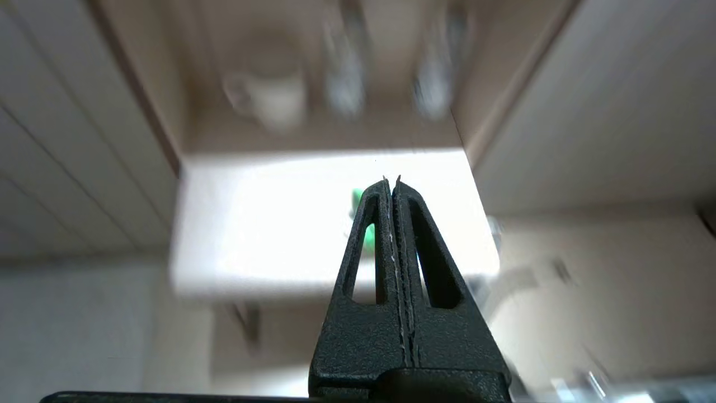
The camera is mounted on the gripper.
- Distance between the surface at (321, 181) and the surface at (207, 194) please
- 170 mm.
- Distance between the surface at (216, 109) and the surface at (298, 249) please
- 293 mm.
- Distance between the surface at (209, 89) and the surface at (458, 153) please
- 434 mm.
- From the camera, how far is the surface at (209, 89)?
- 614 mm.
- Give the depth of the surface at (216, 109) relative to the camera.
- 613 mm.
- How far into the scene is the surface at (458, 153), counting from the camera?
- 605 mm.
